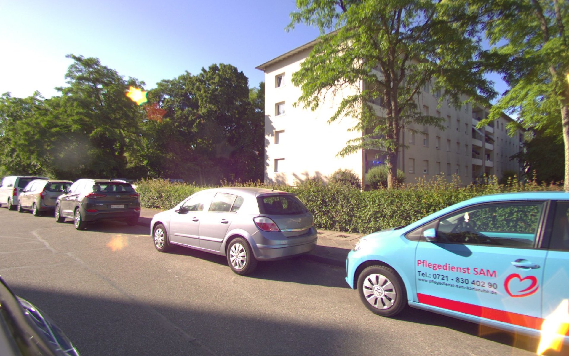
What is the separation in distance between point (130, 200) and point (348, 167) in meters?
16.9

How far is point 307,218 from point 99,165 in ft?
85.8

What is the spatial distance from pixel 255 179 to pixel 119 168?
15774mm

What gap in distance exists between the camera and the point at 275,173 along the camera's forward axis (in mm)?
29916

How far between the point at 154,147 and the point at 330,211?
29.4m

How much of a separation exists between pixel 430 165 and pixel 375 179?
1479cm

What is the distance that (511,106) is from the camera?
689 inches

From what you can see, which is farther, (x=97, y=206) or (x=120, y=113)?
(x=120, y=113)

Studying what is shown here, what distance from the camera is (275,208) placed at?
5.09 m

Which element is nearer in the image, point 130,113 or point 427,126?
point 427,126

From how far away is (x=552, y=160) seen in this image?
30.4 metres

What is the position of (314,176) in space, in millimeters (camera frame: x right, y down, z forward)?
(2987, -87, 25875)

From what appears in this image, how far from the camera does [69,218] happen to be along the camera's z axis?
10322 mm

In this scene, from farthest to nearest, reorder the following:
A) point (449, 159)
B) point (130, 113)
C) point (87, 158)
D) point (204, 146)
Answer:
point (204, 146) → point (449, 159) → point (130, 113) → point (87, 158)

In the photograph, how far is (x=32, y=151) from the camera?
25.8 meters

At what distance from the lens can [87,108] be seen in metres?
24.8

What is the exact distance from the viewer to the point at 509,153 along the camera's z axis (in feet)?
187

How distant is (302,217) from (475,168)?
50153mm

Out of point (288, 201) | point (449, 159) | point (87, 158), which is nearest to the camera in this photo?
point (288, 201)

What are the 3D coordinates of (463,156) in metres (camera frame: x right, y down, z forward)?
(23.66, -2.58, 38.21)

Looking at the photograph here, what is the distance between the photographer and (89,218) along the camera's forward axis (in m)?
9.29

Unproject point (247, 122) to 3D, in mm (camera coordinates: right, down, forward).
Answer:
(-4050, -6619, 36772)

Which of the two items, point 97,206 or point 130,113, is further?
point 130,113
